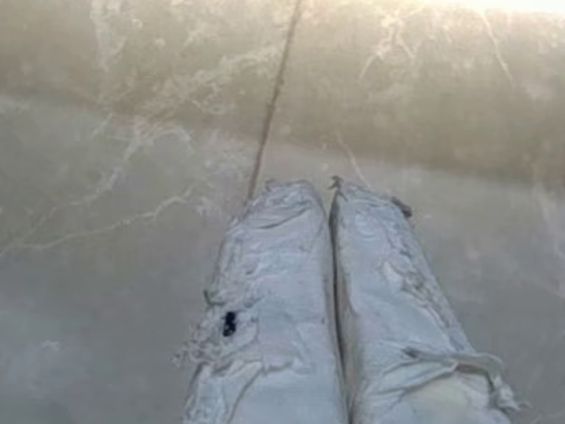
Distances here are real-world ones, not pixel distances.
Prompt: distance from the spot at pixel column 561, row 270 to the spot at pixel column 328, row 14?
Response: 0.329 metres

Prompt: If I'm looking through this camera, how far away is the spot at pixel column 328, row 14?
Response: 0.880 metres

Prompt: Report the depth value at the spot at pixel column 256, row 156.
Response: 0.823 metres

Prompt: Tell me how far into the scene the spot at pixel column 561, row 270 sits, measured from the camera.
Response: 0.777 metres

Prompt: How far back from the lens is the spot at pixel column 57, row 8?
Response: 0.890 metres

